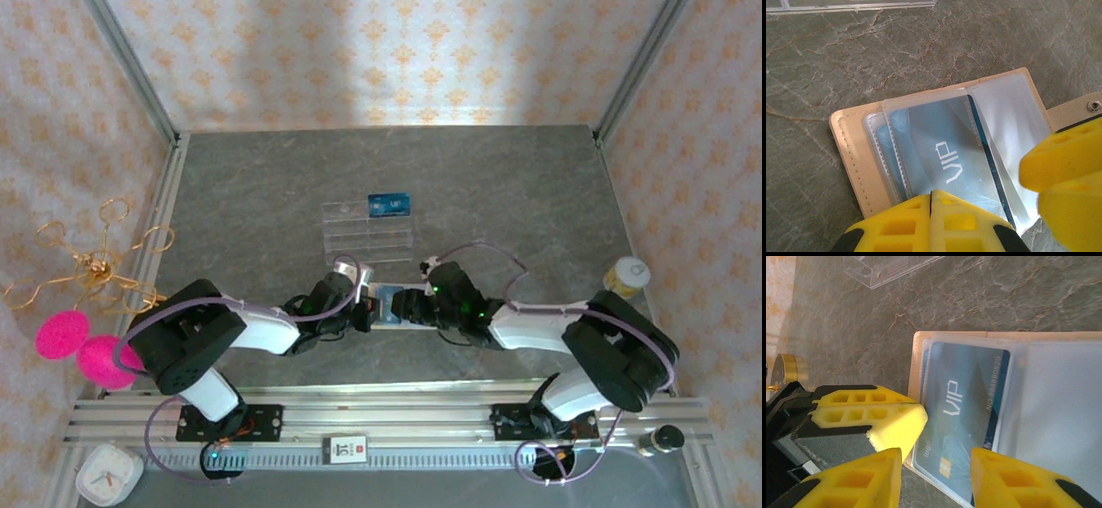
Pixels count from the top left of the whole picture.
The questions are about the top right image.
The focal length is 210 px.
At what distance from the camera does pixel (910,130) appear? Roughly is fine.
10 centimeters
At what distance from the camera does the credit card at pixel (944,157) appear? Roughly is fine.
11 centimeters
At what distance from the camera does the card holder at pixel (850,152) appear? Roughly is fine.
9 centimeters
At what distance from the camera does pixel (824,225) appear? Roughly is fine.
8 centimeters
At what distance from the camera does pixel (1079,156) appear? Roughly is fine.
10 centimeters
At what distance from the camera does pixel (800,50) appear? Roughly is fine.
10 centimeters
